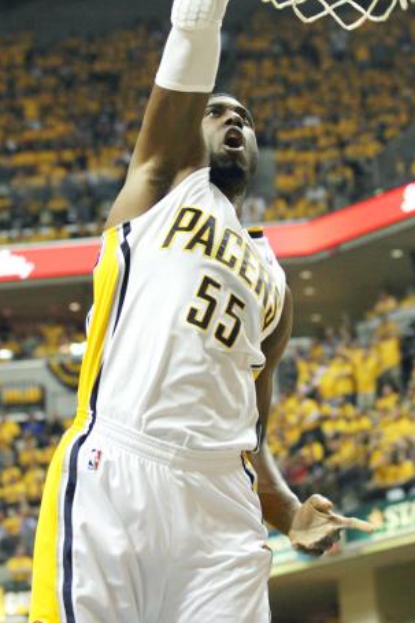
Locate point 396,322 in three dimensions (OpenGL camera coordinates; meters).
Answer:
(2.82, -0.16, -21.50)

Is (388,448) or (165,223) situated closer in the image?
(165,223)

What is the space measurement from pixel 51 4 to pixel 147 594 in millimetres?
29050

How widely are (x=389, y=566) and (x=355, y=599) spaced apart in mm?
762

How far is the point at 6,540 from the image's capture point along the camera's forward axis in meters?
18.9

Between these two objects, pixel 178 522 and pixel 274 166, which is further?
pixel 274 166

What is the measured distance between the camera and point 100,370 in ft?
11.4

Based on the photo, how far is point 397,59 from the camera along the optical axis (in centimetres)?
2555

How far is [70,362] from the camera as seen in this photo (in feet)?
75.0

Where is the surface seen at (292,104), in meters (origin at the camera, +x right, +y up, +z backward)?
(1.51, 3.69, -25.64)

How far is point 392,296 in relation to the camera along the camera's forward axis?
81.0ft

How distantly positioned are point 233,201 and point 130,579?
1.05 meters

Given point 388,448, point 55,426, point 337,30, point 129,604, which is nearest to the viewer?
point 129,604

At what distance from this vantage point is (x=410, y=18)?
26.1 metres

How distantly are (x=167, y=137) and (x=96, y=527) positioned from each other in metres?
0.96

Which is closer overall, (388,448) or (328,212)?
(388,448)

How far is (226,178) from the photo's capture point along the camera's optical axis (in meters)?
3.73

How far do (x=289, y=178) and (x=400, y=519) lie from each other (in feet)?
27.1

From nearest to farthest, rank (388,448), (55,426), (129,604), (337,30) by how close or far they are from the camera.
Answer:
(129,604)
(388,448)
(55,426)
(337,30)

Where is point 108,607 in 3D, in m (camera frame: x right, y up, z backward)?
(-0.22, -0.66, -3.24)

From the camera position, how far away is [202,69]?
343 centimetres

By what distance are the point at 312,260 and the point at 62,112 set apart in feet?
22.4

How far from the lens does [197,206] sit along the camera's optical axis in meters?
3.54
